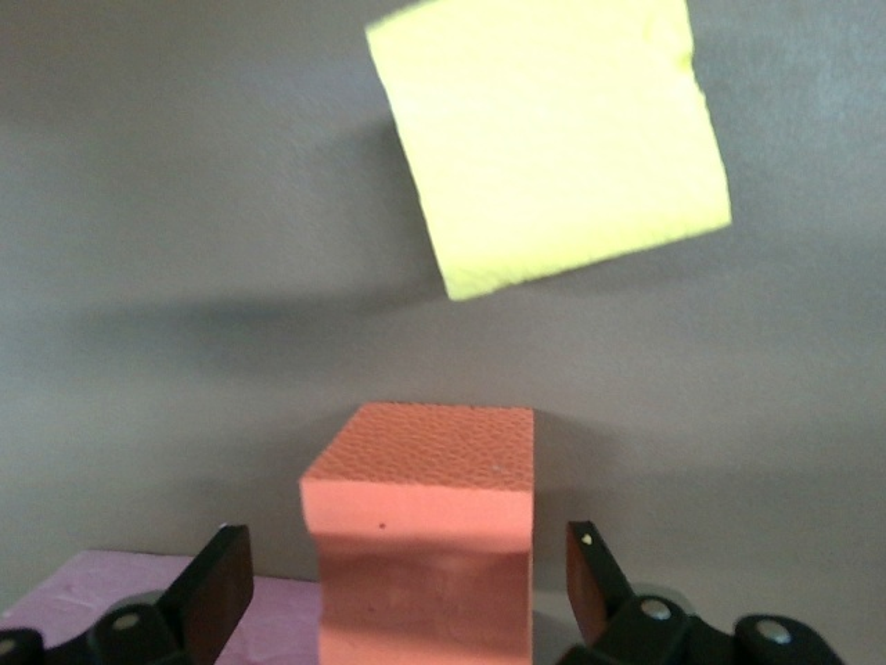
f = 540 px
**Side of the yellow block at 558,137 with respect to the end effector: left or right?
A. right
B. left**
A

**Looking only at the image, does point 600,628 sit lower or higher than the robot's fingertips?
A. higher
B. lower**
B

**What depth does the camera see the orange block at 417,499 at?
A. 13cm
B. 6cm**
A

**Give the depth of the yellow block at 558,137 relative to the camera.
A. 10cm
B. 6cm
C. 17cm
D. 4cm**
A

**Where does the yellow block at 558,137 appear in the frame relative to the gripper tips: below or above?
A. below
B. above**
B

